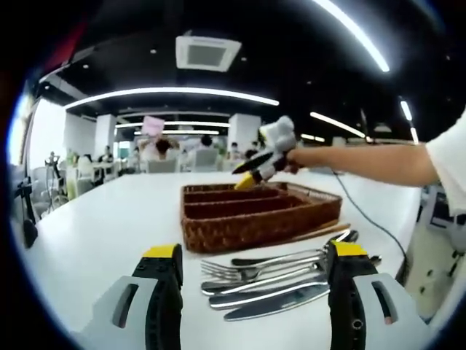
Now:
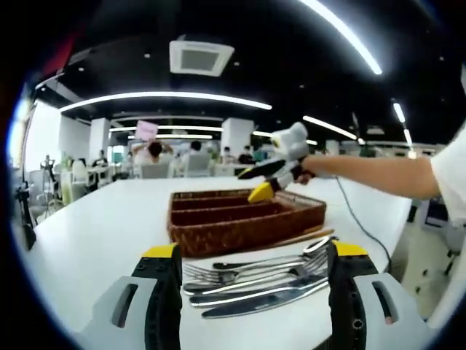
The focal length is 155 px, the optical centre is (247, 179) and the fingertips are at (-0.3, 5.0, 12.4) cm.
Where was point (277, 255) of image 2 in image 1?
[298, 249]
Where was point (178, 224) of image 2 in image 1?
[193, 218]
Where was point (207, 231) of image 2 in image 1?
[226, 224]
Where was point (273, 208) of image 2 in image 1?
[289, 202]
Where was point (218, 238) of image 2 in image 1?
[235, 232]
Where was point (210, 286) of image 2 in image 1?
[230, 285]
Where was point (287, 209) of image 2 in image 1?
[303, 203]
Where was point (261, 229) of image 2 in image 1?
[279, 222]
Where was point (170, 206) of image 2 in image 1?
[182, 199]
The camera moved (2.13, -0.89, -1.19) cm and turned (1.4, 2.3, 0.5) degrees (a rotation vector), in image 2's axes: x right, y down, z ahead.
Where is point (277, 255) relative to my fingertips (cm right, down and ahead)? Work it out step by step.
Same point in image 1: (298, 249)
Lens distortion: too large to triangulate
Depth by eye ≈ 22.1 cm
Right of the camera ≈ 4.7 cm
Down from the camera ≈ 11.9 cm
From the fingertips = (right, down, depth) − fingertips = (4.7, 11.9, 22.1) − (-0.3, 5.0, 12.4) = (5.0, 6.9, 9.7) cm
Is that point where the fingertips would close? no
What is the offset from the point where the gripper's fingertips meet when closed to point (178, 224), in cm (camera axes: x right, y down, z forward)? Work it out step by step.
Same point in image 1: (193, 218)
Lens distortion: small
With the camera's turn undone = (193, 218) rotated by (-1.4, -2.3, -0.5) degrees = (186, 223)
Shift in x = 186 − 178 = 8 px, too small to triangulate
Depth by eye ≈ 27.3 cm
Right of the camera ≈ -13.7 cm
Down from the camera ≈ 8.8 cm
From the fingertips = (right, down, depth) − fingertips = (-13.7, 8.8, 27.3) − (-0.3, 5.0, 12.4) = (-13.4, 3.8, 14.9) cm
Is that point where the fingertips would close? no
